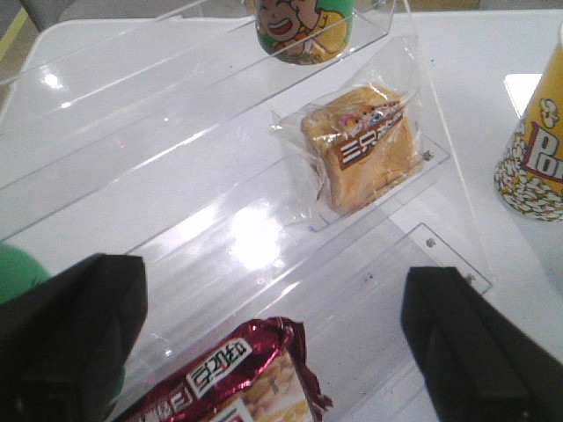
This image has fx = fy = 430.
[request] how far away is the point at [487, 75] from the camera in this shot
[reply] 573 mm
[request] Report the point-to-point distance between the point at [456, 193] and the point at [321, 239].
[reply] 158 mm
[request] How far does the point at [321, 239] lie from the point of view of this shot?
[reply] 435 mm
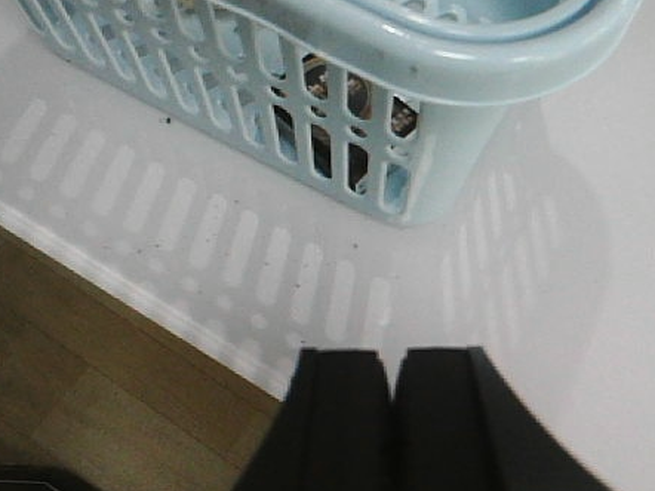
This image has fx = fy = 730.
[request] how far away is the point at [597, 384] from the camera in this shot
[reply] 350 mm
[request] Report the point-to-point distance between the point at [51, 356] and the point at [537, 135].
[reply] 975 mm
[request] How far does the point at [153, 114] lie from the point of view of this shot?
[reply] 405 mm
